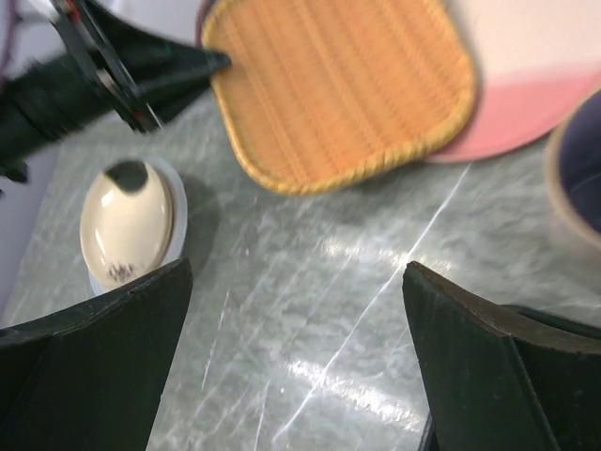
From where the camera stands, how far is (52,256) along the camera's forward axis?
0.600 meters

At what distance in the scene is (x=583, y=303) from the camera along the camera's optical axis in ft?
0.751

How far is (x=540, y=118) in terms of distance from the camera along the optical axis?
259mm

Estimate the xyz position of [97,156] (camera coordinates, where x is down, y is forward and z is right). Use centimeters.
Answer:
(-11.0, 60.0, -34.4)

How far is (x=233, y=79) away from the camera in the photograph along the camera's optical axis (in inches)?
12.05

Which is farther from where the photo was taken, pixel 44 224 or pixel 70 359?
pixel 44 224

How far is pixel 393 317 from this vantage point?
289mm

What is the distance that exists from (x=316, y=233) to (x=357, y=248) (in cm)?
4.4

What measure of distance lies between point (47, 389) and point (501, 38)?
34.7 cm

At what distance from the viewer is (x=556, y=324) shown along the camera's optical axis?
212 mm

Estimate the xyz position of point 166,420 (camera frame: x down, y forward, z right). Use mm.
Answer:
(208, 387, -149)

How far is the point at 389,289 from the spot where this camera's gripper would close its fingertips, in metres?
0.167

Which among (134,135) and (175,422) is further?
(134,135)

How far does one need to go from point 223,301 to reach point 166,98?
203 mm

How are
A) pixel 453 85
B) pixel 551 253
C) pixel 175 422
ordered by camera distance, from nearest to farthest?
pixel 551 253, pixel 453 85, pixel 175 422

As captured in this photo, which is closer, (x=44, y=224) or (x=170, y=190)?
(x=170, y=190)

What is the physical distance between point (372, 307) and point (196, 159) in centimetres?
29.2

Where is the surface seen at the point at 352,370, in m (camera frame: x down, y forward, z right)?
(0.118, 0.296, 0.036)

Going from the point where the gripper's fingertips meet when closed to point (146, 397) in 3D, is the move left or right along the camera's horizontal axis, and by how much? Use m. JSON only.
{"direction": "left", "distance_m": 0.043}

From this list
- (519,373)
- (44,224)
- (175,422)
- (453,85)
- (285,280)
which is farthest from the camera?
(44,224)

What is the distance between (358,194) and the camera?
33.2cm

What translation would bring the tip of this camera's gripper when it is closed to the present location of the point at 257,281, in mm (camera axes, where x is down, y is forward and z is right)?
(39, 218, -44)

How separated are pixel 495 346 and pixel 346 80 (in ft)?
0.899

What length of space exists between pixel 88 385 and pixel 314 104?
0.260 m

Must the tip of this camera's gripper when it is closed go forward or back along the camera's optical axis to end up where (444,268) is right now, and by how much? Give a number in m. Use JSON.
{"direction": "forward", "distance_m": 0.129}

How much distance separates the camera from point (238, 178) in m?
0.415

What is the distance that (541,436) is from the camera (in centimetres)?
6.4
